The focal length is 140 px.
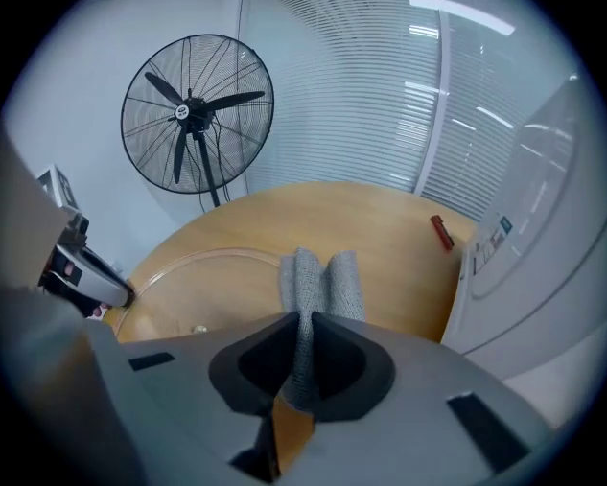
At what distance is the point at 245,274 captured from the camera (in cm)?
15.8

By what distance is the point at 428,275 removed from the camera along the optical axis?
163 mm

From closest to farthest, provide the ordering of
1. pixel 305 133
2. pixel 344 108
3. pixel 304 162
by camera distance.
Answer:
1. pixel 344 108
2. pixel 305 133
3. pixel 304 162

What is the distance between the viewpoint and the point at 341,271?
0.390ft

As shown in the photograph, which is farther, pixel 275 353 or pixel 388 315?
pixel 388 315

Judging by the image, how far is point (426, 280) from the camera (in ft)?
0.51

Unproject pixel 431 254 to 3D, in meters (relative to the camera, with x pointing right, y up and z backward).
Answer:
(0.215, -0.020, -0.196)

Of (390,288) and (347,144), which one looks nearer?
(390,288)

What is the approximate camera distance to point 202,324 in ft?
0.36

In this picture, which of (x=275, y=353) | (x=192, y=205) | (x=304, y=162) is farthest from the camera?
(x=192, y=205)

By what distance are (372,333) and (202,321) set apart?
0.14m

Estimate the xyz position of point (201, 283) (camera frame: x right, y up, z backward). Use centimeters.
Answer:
(-11.8, -4.7, -14.6)

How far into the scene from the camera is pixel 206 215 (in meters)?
0.27

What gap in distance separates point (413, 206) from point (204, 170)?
3.029 ft

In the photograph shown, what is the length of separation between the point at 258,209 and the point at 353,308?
0.26m

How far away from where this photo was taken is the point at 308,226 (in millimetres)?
245

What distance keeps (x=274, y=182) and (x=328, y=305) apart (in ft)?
3.01

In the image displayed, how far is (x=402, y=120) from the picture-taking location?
15.47 inches

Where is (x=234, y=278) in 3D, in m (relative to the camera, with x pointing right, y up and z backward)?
(-0.078, -0.040, -0.154)

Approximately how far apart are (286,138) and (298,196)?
57.3cm

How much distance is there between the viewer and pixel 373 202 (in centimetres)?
34.4

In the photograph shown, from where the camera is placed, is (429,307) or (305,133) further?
(305,133)

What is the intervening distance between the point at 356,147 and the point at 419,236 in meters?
0.52
